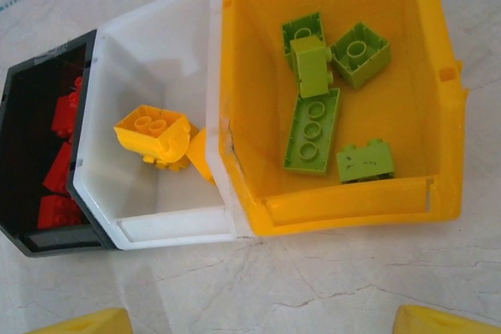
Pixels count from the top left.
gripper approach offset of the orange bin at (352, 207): 10.1 centimeters.
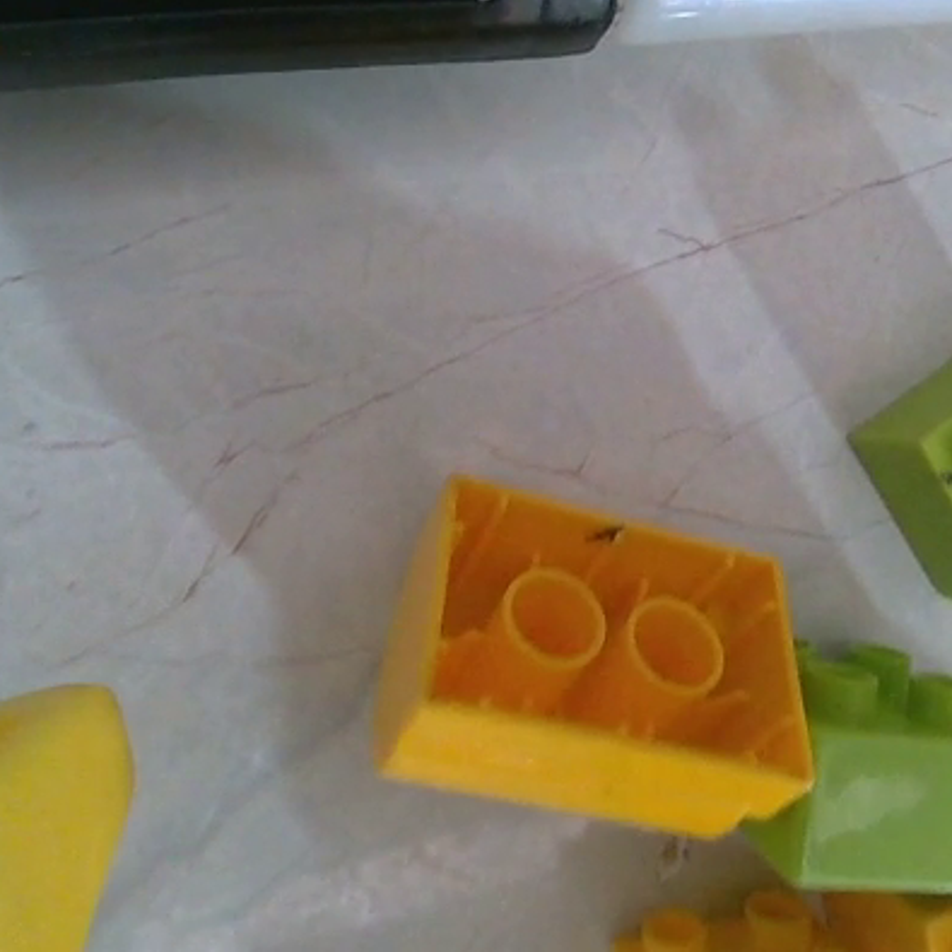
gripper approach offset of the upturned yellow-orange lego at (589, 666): 2.2 centimeters.
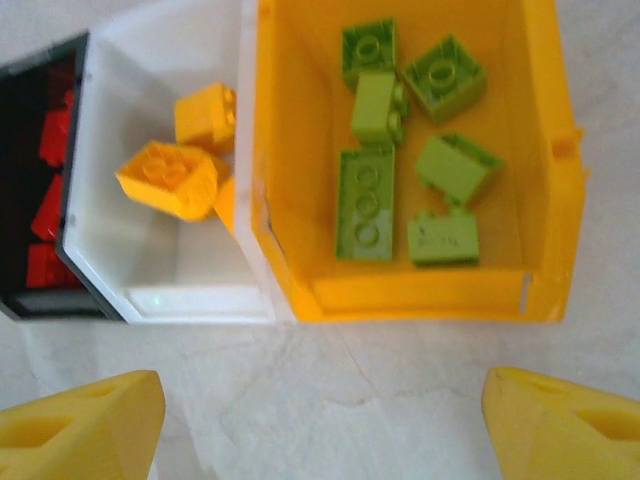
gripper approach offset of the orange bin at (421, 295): 7.8 centimeters.
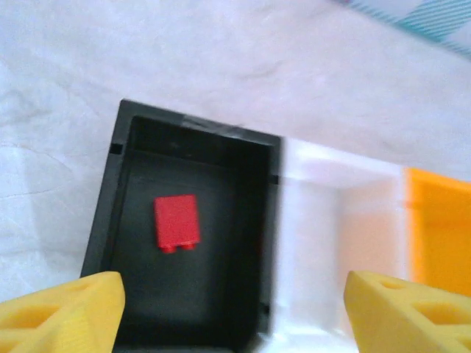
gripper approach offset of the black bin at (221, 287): 12.0 centimeters.
